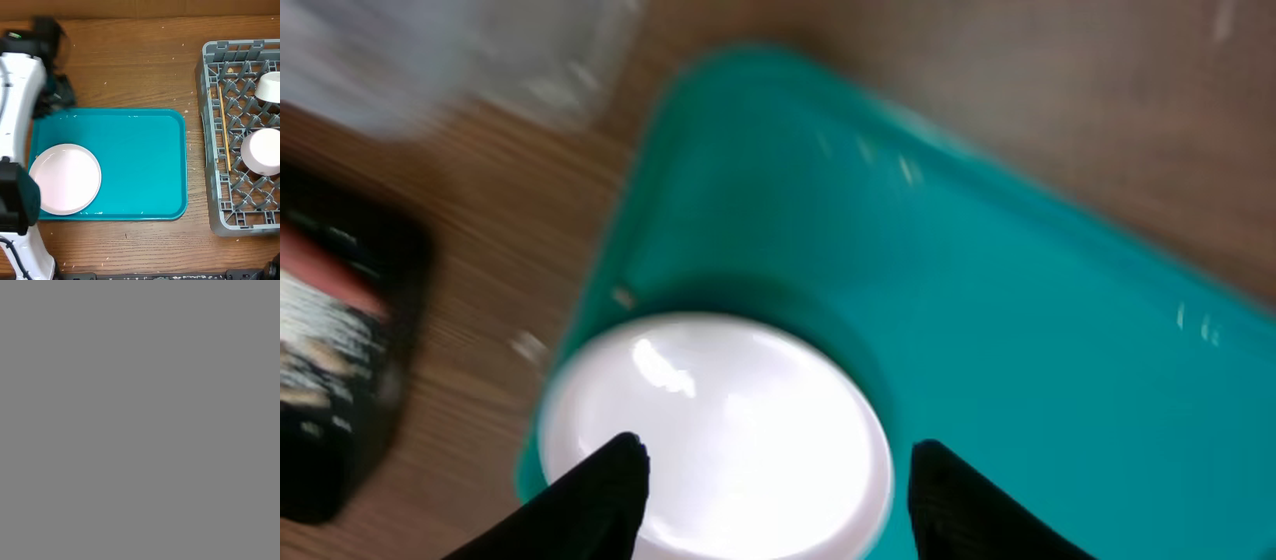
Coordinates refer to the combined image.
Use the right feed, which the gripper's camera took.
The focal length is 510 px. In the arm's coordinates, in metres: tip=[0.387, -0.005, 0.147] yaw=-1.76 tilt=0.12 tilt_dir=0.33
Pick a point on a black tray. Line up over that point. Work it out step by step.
Black tray: at (342, 391)
Where the gripper would land: (798, 241)
Offset right in the picture ≈ -0.262 m
Offset up in the picture ≈ -0.097 m
Picture right, in the arm's axes = (cos(yaw), sin(yaw)) = (cos(-1.76), sin(-1.76)) = (-0.188, -0.982)
Picture up, in the arm's axes = (-sin(yaw), cos(yaw)) = (0.982, -0.188)
Move = offset right × picture right + offset up × picture up = -0.262 × (-0.188, -0.982) + (-0.097) × (0.982, -0.188) = (-0.046, 0.276) m
Target = tip + move = (0.387, -0.005) + (-0.046, 0.276) = (0.341, 0.271) m
Length of the move = √((-0.046)² + 0.276²) = 0.280 m
Lined up before the move (within 0.02 m)? 0.280 ≥ 0.02, so no
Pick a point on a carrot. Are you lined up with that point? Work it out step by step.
Carrot: at (320, 264)
Where the gripper would land: (798, 241)
Offset right in the picture ≈ -0.238 m
Offset up in the picture ≈ -0.015 m
Picture right, in the arm's axes = (cos(yaw), sin(yaw)) = (cos(-1.76), sin(-1.76)) = (-0.188, -0.982)
Picture up, in the arm's axes = (-sin(yaw), cos(yaw)) = (0.982, -0.188)
Move = offset right × picture right + offset up × picture up = -0.238 × (-0.188, -0.982) + (-0.015) × (0.982, -0.188) = (0.030, 0.237) m
Target = tip + move = (0.387, -0.005) + (0.030, 0.237) = (0.417, 0.232) m
Length of the move = √(0.030² + 0.237²) = 0.239 m
Lined up (within 0.02 m)? 0.239 ≥ 0.02, so no
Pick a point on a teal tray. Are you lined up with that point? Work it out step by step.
Teal tray: at (1027, 264)
Where the gripper would land: (798, 241)
Offset right in the picture ≈ 0.107 m
Offset up in the picture ≈ -0.008 m
Picture right, in the arm's axes = (cos(yaw), sin(yaw)) = (cos(-1.76), sin(-1.76)) = (-0.188, -0.982)
Picture up, in the arm's axes = (-sin(yaw), cos(yaw)) = (0.982, -0.188)
Move = offset right × picture right + offset up × picture up = 0.107 × (-0.188, -0.982) + (-0.008) × (0.982, -0.188) = (-0.028, -0.104) m
Target = tip + move = (0.387, -0.005) + (-0.028, -0.104) = (0.359, -0.109) m
Length of the move = √((-0.028)² + (-0.104)²) = 0.108 m
Lined up (within 0.02 m)? 0.108 ≥ 0.02, so no
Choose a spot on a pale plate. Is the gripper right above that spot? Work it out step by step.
Pale plate: at (717, 436)
Where the gripper would land: (798, 241)
Offset right in the picture ≈ -0.042 m
Offset up in the picture ≈ -0.111 m
Picture right, in the arm's axes = (cos(yaw), sin(yaw)) = (cos(-1.76), sin(-1.76)) = (-0.188, -0.982)
Picture up, in the arm's axes = (-sin(yaw), cos(yaw)) = (0.982, -0.188)
Move = offset right × picture right + offset up × picture up = -0.042 × (-0.188, -0.982) + (-0.111) × (0.982, -0.188) = (-0.101, 0.062) m
Target = tip + move = (0.387, -0.005) + (-0.101, 0.062) = (0.286, 0.057) m
Length of the move = √((-0.101)² + 0.062²) = 0.119 m
Lined up (within 0.02 m)? 0.119 ≥ 0.02, so no
